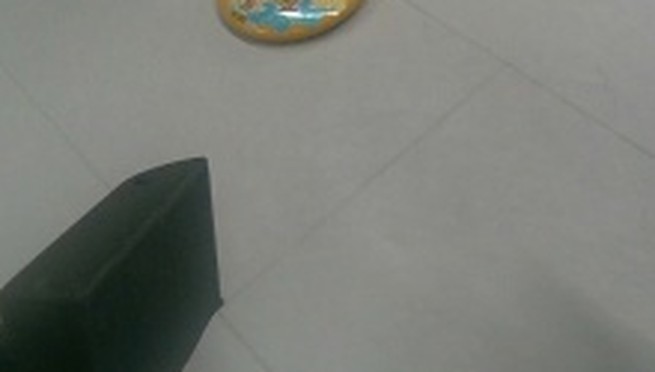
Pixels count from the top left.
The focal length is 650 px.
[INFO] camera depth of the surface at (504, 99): 157 mm.
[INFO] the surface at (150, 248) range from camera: 78 mm.
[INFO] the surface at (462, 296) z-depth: 132 mm.
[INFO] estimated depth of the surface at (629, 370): 118 mm.
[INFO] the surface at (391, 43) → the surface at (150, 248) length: 112 mm.
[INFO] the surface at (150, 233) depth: 78 mm.
